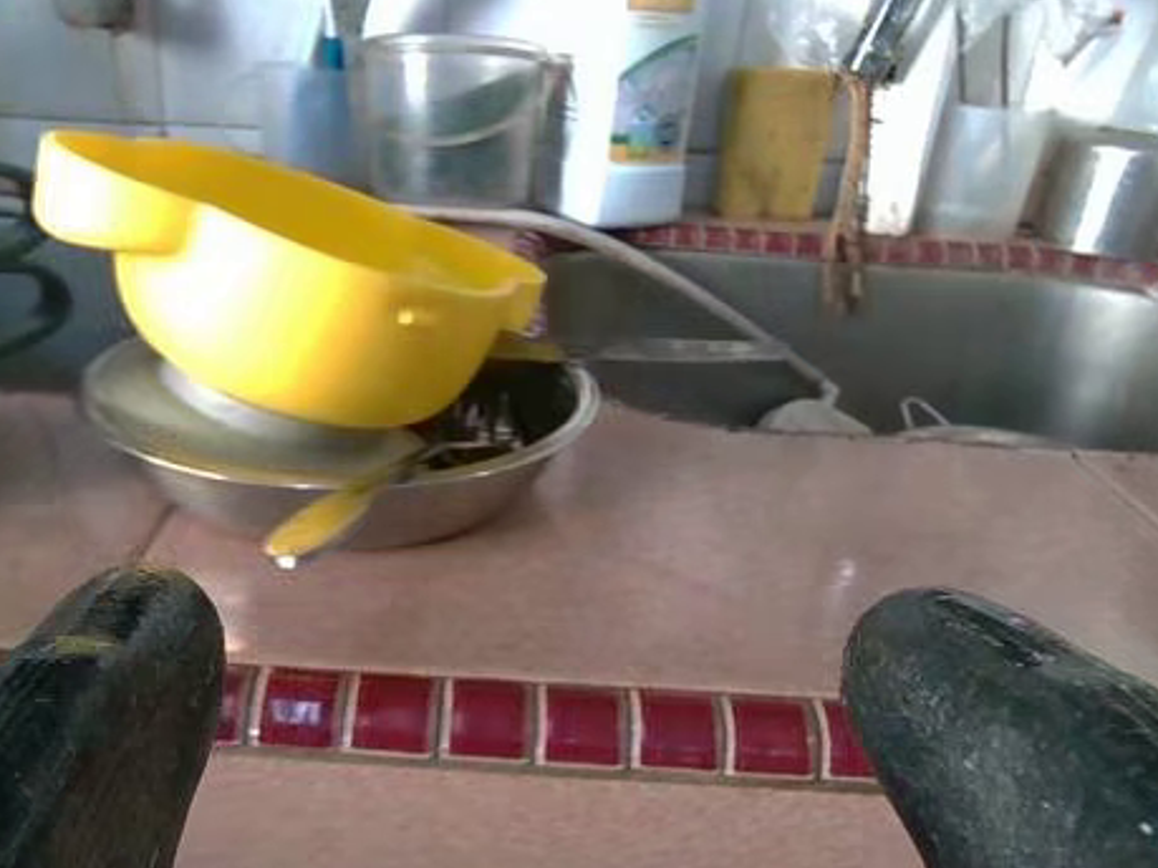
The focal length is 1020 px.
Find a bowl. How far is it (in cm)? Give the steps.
Pixel: (288, 291)
Endpoints: (33, 199), (480, 363)
Apparent span = sqrt((480 - 33)^2 + (363 - 199)^2) = 476 px
Actual span ≈ 11.3 cm
Depth = focal length * actual span / apparent span = 1020 * 11.3 / 476 = 24.2 cm
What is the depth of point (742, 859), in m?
0.213
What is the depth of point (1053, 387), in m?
0.641
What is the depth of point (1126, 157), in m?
0.606
